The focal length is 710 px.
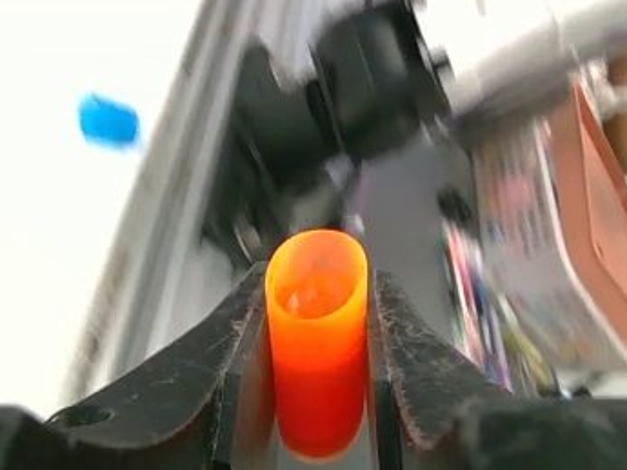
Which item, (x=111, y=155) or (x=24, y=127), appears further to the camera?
(x=111, y=155)

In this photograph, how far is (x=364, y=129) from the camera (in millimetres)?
427

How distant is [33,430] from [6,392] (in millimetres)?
283

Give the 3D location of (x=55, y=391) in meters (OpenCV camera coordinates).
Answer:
(-0.109, 0.066, 0.309)

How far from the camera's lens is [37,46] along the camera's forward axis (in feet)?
1.22

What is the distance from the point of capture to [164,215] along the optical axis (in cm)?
40.6

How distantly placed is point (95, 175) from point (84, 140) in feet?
0.06

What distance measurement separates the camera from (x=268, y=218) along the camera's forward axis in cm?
47.8

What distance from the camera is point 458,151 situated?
88.8 centimetres

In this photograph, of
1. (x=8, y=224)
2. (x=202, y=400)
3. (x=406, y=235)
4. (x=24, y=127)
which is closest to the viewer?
(x=202, y=400)

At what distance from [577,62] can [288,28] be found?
279 millimetres

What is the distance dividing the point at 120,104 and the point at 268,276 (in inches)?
11.60

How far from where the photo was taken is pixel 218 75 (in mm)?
505

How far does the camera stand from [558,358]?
79.8cm

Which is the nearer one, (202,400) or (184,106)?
(202,400)

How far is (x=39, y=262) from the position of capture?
0.33m

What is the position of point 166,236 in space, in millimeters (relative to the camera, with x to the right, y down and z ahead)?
(-81, 1, 401)

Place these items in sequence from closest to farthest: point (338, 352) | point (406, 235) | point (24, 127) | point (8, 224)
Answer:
point (338, 352) < point (8, 224) < point (24, 127) < point (406, 235)

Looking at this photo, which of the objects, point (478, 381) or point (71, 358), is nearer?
point (478, 381)

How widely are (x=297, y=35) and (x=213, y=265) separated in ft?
0.94

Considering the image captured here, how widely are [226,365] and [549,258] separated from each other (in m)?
0.66

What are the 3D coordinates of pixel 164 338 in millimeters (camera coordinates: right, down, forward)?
(-76, 53, 371)

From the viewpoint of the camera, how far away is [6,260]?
1.023 ft
